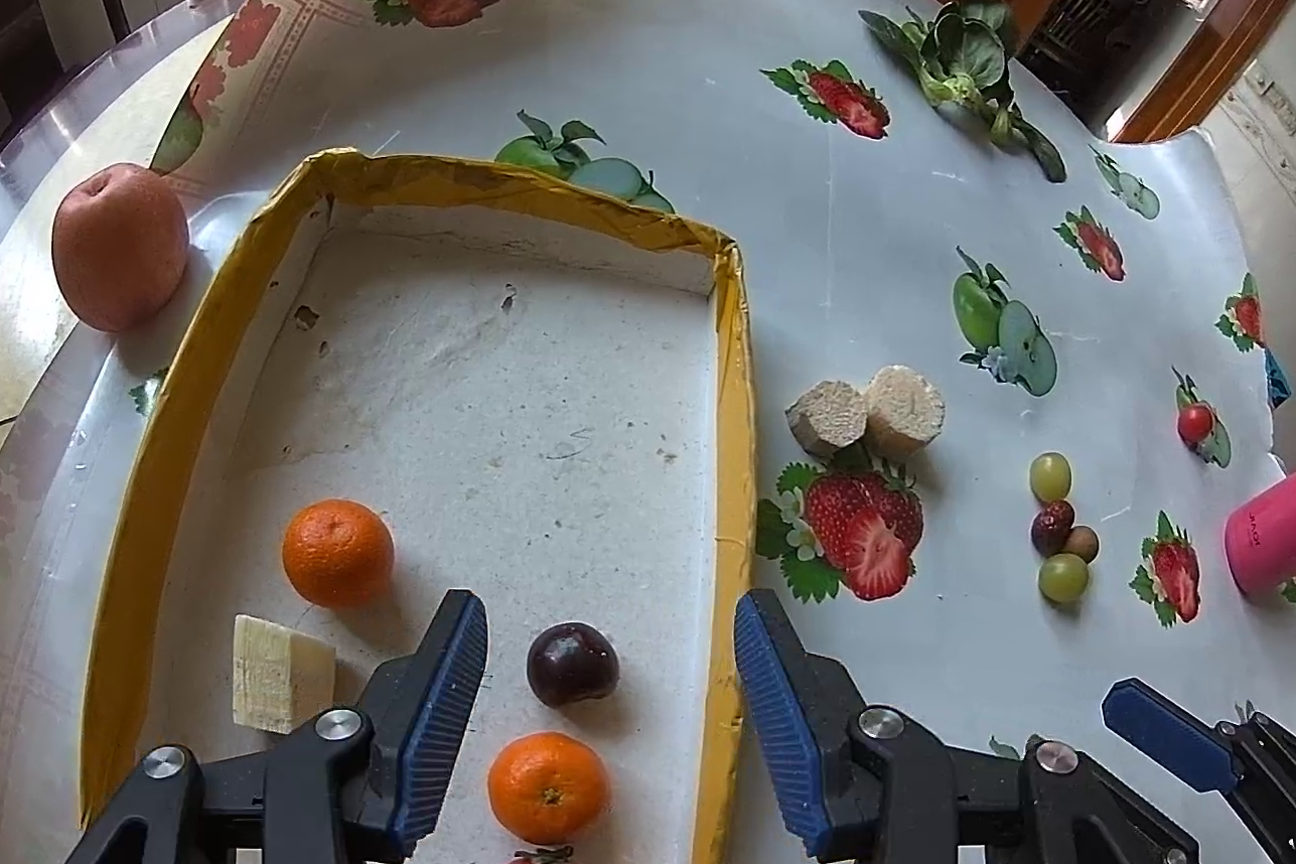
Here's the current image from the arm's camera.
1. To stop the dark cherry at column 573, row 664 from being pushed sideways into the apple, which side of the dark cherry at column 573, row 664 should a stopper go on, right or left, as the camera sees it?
left
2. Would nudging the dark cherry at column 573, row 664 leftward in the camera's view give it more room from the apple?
no
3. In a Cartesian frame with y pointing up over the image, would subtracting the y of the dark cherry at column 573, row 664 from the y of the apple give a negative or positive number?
positive
